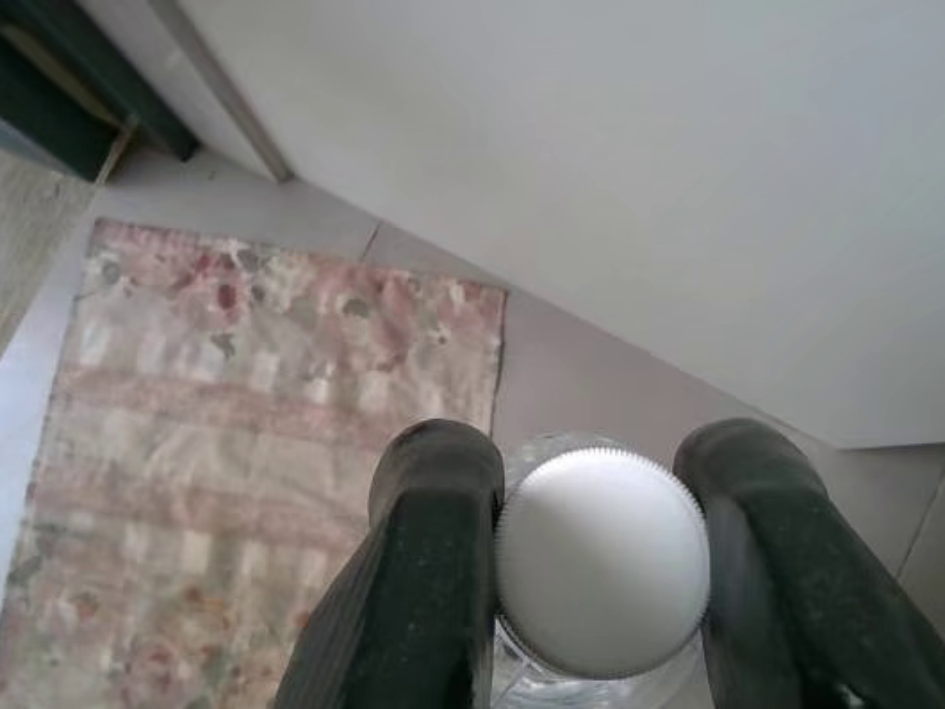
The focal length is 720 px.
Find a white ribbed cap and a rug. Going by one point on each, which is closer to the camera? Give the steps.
White ribbed cap: pixel (601, 535), depth ≈ 8.2 cm
Rug: pixel (238, 382), depth ≈ 65.6 cm
Compare the depths: 8.2 < 65.6
Closer: white ribbed cap
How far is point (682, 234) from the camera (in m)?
0.38
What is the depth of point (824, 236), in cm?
31.3
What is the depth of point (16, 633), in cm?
63.7
